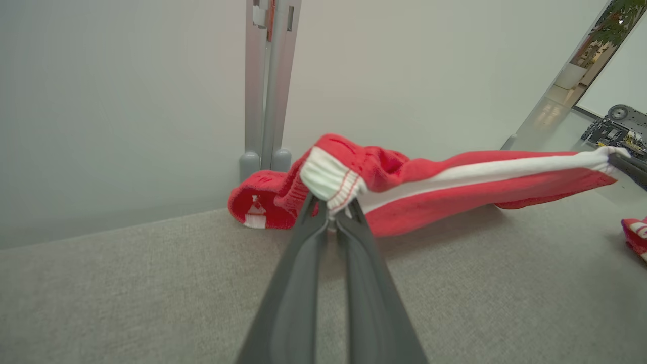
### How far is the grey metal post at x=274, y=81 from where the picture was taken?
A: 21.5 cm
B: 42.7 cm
B: 42.7 cm

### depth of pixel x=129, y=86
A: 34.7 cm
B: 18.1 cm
A: 34.7 cm

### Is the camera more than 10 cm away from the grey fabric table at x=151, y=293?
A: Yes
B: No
A: Yes

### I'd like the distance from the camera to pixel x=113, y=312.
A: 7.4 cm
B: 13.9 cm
B: 13.9 cm

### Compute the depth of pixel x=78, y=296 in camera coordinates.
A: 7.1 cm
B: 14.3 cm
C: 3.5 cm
B: 14.3 cm

